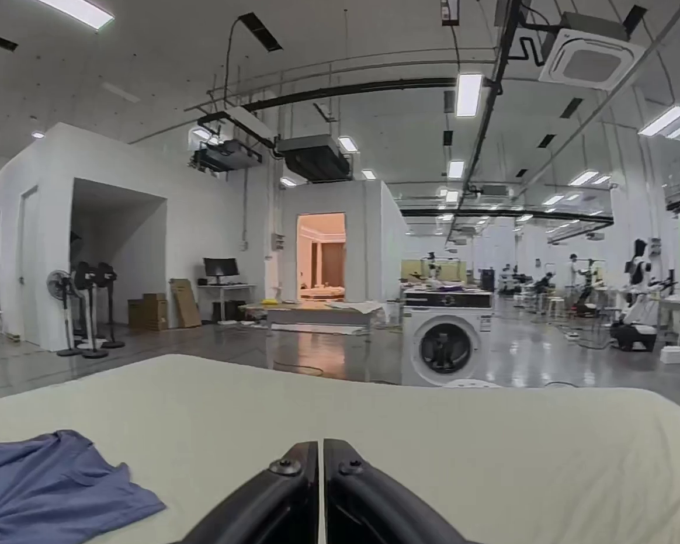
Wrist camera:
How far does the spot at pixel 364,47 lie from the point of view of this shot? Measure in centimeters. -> 549.5
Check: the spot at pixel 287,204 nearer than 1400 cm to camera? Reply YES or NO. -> YES
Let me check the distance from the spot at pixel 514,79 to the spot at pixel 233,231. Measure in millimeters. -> 7171
